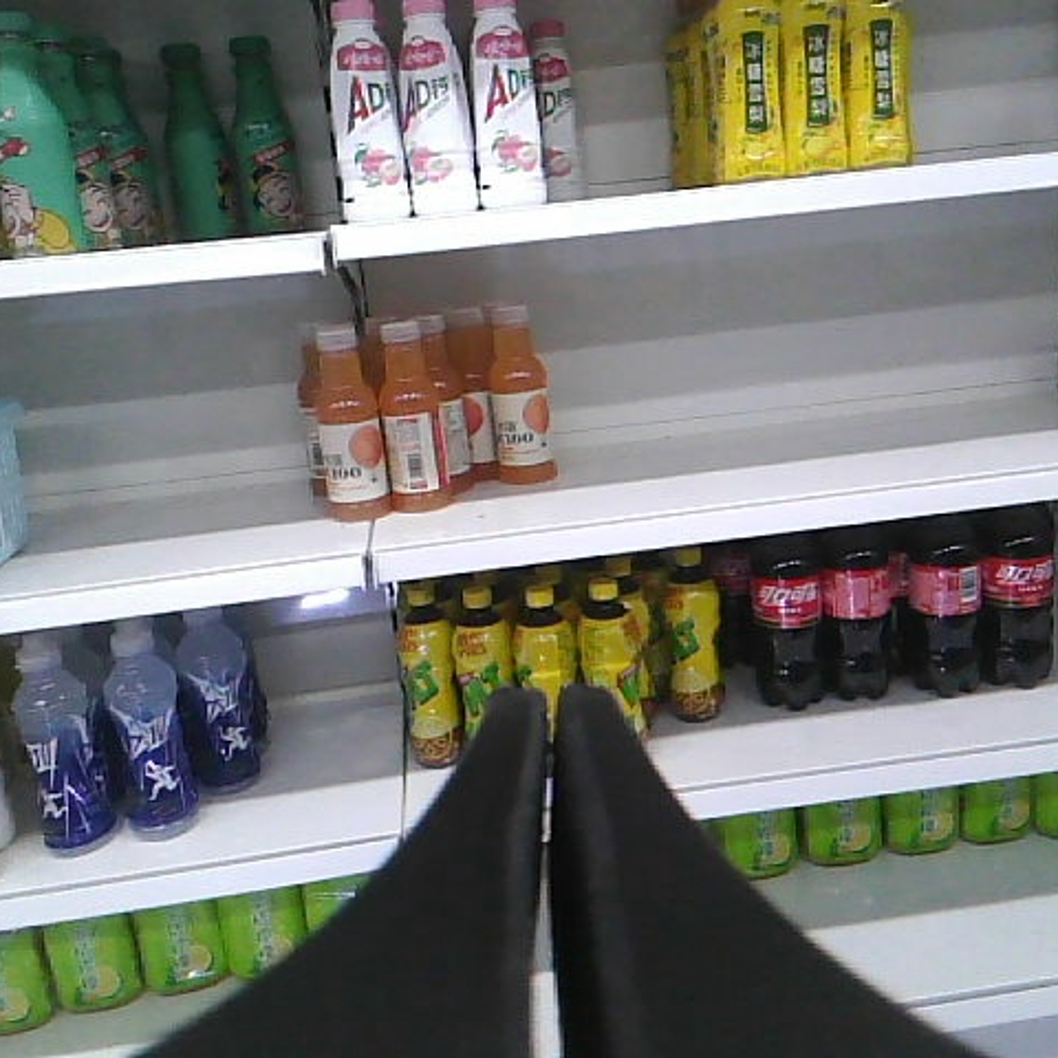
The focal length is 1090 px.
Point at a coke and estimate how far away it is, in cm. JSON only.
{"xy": [785, 560], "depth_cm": 122.0}
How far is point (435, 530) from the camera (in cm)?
106.2
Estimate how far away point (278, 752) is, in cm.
128.1
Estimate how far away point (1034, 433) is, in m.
1.205
